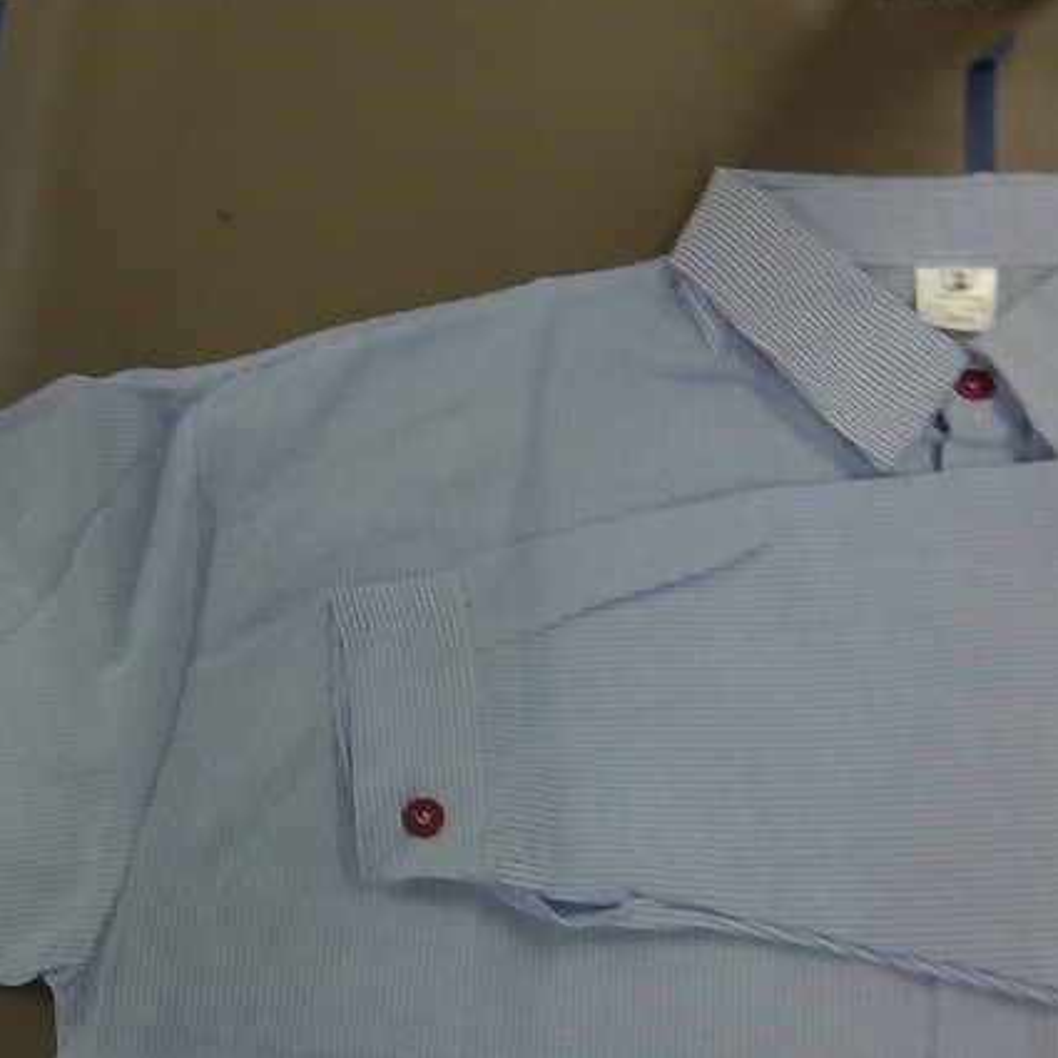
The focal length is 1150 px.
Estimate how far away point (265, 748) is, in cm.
39.1
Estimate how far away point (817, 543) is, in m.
0.377
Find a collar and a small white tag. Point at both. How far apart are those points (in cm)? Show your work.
Collar: at (772, 245), depth ≈ 40.4 cm
Small white tag: at (957, 299), depth ≈ 39.3 cm
Offset across the image ≈ 6.3 cm
Depth offset = 40.4 - 39.3 = 1.1 cm
Distance = √(offset across the image² + depth offset²) = √(6.3² + 1.1²) = 6.4 cm
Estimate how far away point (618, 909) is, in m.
0.351
